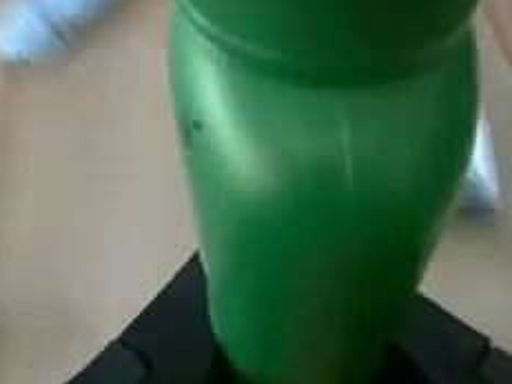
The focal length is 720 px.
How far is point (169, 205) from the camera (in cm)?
16.5
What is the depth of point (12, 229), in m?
0.167
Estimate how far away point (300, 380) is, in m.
0.071
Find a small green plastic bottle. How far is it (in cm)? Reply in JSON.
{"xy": [326, 56], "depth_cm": 4.6}
